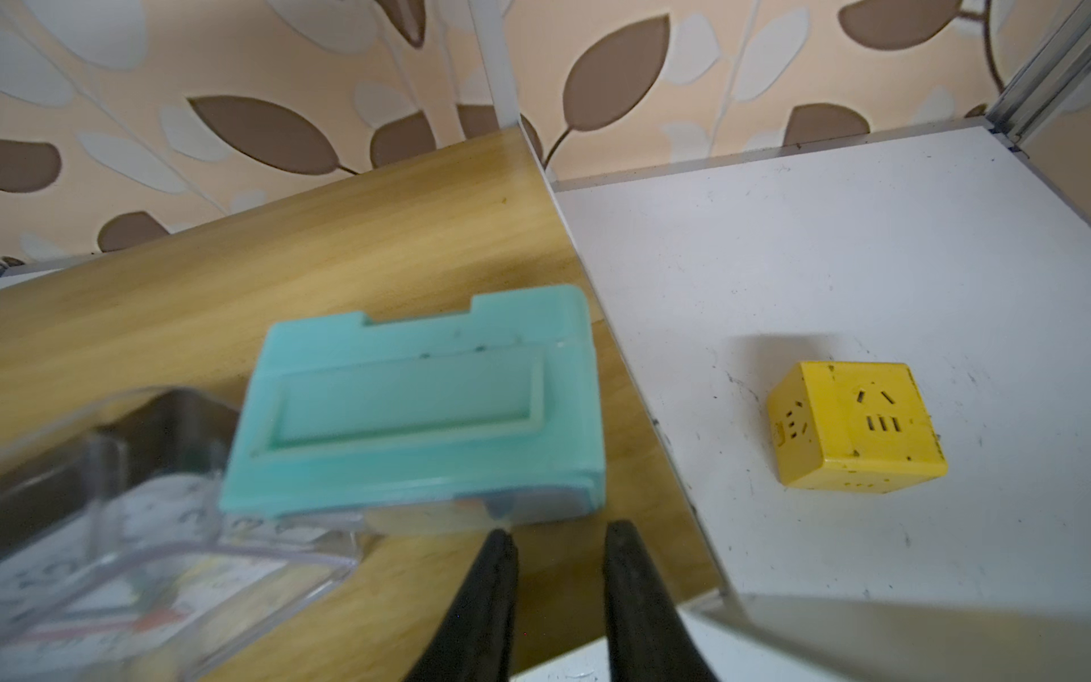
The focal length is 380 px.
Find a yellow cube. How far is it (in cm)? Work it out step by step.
Location: (854, 436)
Endpoints: (857, 362), (857, 491)
Apparent size = 491 − 362 = 129 px
Physical size ≈ 7.1 cm
Distance from the camera = focal length × physical size / apparent size = 380 × 7.1 / 129 = 20.9 cm
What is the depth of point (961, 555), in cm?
22.1
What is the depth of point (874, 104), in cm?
39.6
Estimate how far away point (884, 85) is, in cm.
38.2
